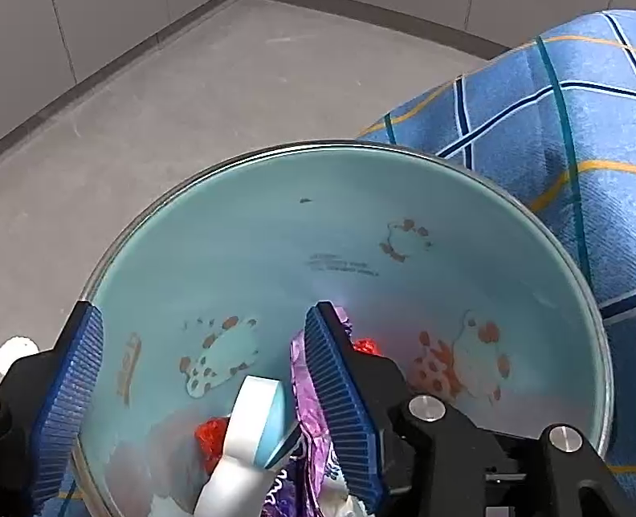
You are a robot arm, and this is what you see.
Point to the bowl, then give the depth in mm.
=> (507, 226), 233 mm
Give me the depth of point (55, 393). Measure in mm.
=> Approximately 80 mm.
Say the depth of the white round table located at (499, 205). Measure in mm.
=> Not in this picture.
How far does the camera sit from point (102, 80), in mm?
=> Approximately 1243 mm.
